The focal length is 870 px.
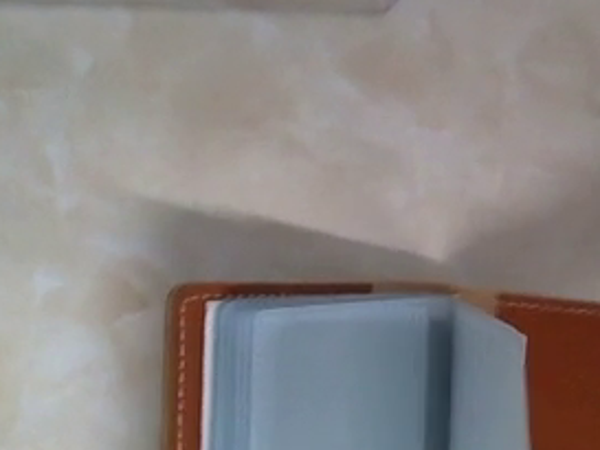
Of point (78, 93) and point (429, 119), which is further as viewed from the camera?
point (429, 119)

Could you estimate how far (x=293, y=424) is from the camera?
0.624 ft

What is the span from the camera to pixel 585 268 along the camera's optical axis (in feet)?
0.817

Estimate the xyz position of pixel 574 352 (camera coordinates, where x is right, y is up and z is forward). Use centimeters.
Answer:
(6.6, -3.1, 20.1)

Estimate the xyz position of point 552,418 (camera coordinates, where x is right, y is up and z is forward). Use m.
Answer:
(0.062, -0.047, 0.204)

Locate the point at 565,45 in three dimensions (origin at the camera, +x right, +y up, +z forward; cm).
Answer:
(7.8, 5.3, 24.6)

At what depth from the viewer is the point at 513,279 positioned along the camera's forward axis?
0.793ft

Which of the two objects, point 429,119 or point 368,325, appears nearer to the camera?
point 368,325

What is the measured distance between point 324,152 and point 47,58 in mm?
69

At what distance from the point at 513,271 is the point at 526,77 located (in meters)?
0.055

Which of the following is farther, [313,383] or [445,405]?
[445,405]

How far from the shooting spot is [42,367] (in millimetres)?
205

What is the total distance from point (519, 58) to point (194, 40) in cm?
9.2

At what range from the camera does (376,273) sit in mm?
229

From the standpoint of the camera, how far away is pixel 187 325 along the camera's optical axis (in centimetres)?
18.3

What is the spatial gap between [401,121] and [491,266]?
1.90 inches

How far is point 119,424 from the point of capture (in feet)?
0.690

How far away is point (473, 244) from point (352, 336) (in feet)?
0.185

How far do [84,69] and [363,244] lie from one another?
81 mm

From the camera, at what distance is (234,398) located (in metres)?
0.186

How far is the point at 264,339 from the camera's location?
18.5cm
